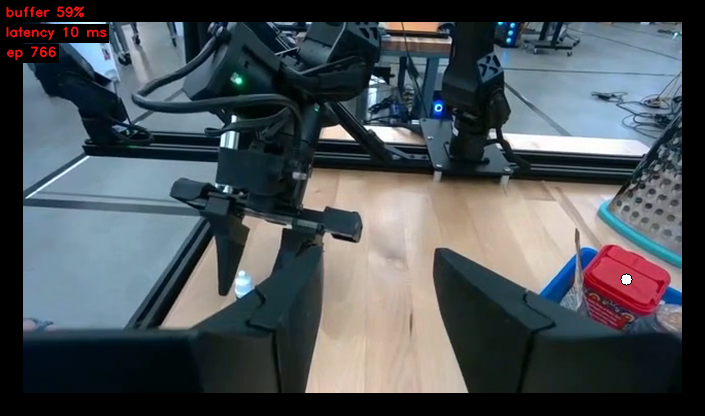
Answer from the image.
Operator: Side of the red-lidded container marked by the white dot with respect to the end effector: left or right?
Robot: I'm going with right.
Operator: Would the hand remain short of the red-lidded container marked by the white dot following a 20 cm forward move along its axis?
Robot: No.
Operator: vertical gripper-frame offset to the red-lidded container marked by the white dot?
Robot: That's 8.7 cm down, gripper frame.
